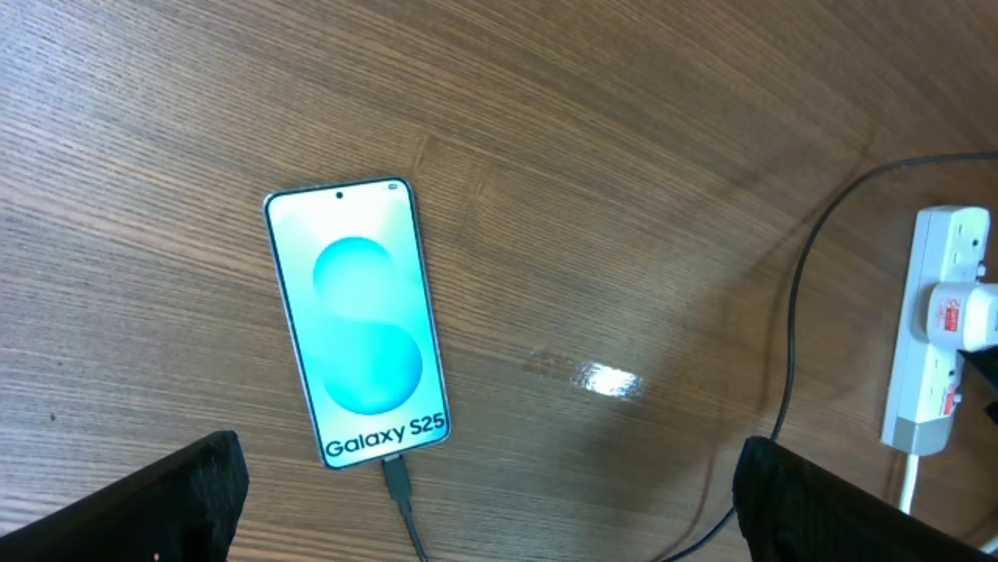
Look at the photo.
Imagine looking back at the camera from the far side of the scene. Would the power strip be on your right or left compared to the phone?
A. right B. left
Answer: B
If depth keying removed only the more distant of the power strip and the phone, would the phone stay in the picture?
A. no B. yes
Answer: B
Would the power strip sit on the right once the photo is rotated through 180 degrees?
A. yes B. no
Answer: B
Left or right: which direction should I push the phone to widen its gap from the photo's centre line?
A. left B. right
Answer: A
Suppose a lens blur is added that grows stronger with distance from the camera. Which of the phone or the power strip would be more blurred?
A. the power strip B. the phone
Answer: A
